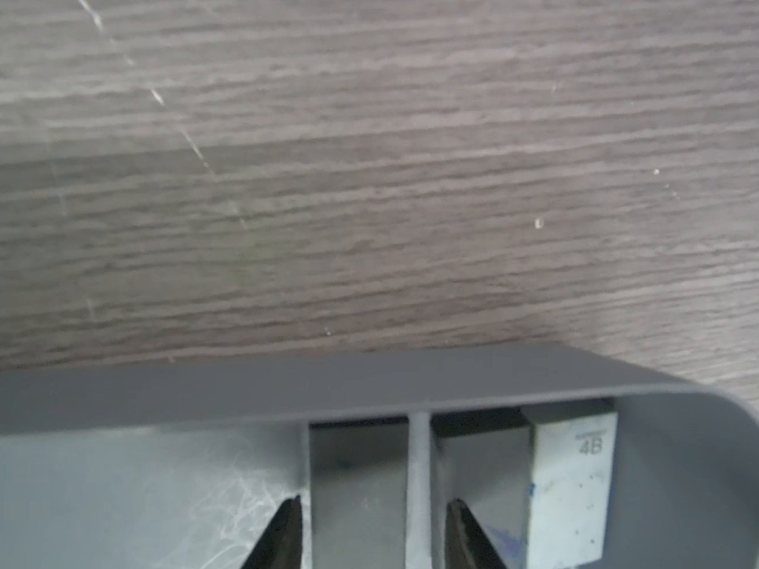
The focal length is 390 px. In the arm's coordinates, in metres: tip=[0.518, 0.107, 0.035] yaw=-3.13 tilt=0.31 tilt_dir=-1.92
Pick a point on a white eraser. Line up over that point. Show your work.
White eraser: at (570, 487)
Where the gripper would land: (383, 512)
Error right in the image ≈ 0.051 m
Error up in the image ≈ 0.001 m
Image right, in the arm's axes = (cos(yaw), sin(yaw)) = (cos(-3.13), sin(-3.13)) = (-1.000, -0.012)
Image up, in the arm's axes = (-sin(yaw), cos(yaw)) = (0.012, -1.000)
Move = error right × image right + error up × image up = 0.051 × (-1.000, -0.012) + 0.001 × (0.012, -1.000) = (-0.051, -0.002) m
Goal = tip + move = (0.518, 0.107) + (-0.051, -0.002) = (0.467, 0.105) m
Length of the move = √((-0.051)² + (-0.002)²) = 0.051 m
Lined up before the move (within 0.02 m)? 0.051 ≥ 0.02, so no
